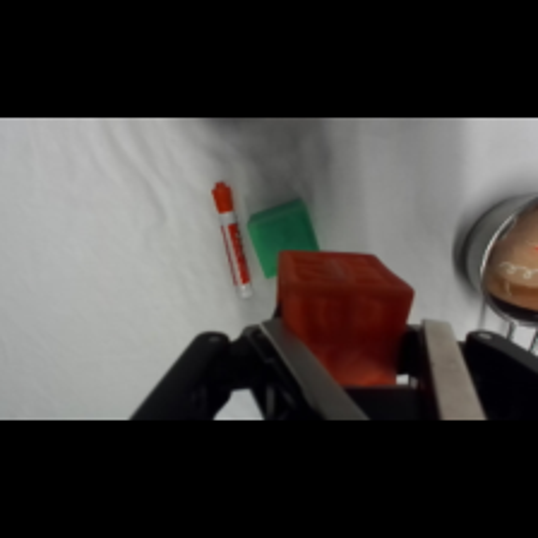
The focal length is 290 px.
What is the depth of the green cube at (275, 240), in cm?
25.4
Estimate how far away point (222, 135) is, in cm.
27.6
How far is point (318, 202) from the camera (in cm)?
29.4
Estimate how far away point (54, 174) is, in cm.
29.0
